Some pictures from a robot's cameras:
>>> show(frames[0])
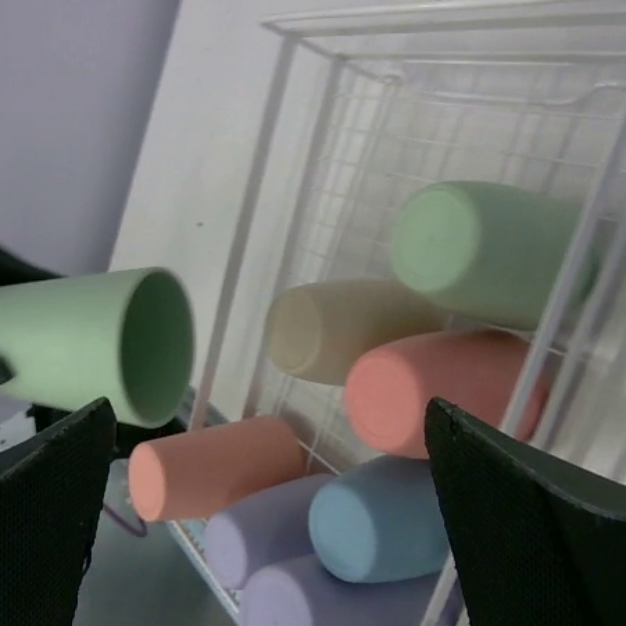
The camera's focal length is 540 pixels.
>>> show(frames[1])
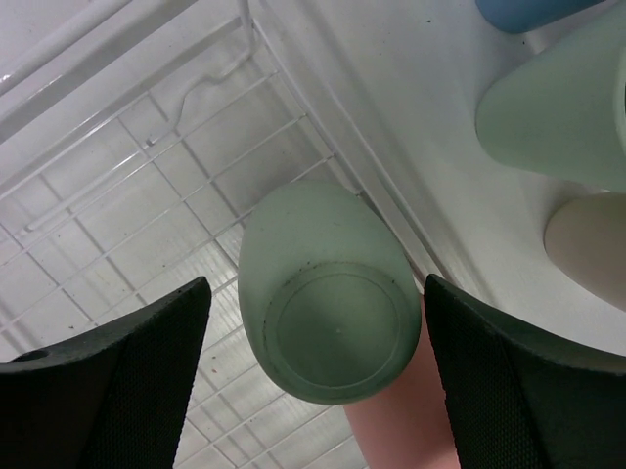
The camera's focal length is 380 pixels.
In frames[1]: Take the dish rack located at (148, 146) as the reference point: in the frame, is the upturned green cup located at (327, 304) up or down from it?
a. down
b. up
a. down
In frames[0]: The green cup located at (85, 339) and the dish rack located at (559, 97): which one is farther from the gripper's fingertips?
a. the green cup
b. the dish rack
b. the dish rack
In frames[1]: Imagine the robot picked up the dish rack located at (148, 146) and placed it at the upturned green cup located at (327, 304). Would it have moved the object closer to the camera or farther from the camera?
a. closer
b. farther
a. closer
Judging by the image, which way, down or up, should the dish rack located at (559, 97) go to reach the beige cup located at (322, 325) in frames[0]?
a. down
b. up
a. down
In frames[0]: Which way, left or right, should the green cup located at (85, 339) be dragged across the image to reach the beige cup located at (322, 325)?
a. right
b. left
a. right
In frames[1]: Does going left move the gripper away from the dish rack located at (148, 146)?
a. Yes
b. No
b. No
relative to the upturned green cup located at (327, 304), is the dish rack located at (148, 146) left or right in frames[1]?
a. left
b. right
a. left
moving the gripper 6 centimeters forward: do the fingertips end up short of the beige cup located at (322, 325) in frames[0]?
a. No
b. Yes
b. Yes
